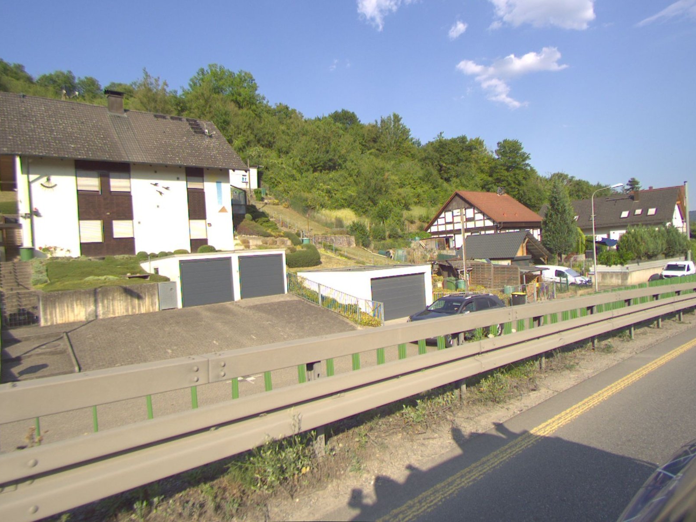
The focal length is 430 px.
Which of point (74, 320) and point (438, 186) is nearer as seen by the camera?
point (74, 320)

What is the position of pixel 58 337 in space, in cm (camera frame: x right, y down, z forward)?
(-1048, 266, 1509)

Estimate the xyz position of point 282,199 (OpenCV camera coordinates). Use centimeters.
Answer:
(-839, -754, 5487)

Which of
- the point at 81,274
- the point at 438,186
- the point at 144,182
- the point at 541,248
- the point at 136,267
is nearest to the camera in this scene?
the point at 81,274

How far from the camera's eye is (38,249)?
22801 millimetres

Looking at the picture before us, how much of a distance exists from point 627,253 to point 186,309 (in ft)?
120

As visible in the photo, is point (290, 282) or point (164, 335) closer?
point (164, 335)

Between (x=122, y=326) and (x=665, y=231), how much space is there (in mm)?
46460

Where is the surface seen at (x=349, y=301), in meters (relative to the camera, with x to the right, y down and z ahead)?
(0.05, 1.98, 22.12)

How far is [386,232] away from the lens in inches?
1812

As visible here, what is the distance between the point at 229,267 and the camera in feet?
69.2

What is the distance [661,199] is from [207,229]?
203 feet

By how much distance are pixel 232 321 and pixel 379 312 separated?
6.48 meters

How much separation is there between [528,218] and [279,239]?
31.2 meters

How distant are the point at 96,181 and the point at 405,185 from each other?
2299 inches

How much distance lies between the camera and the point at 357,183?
224ft

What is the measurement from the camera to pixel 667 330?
30.5 ft

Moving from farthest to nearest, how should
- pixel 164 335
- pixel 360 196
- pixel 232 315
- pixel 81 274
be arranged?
pixel 360 196 > pixel 81 274 > pixel 232 315 > pixel 164 335

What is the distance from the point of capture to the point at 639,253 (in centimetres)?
3833

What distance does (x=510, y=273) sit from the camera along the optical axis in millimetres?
28714

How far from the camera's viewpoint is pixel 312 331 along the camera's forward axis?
59.0 feet

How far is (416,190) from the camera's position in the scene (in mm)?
75624

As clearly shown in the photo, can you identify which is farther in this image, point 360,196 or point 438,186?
point 438,186
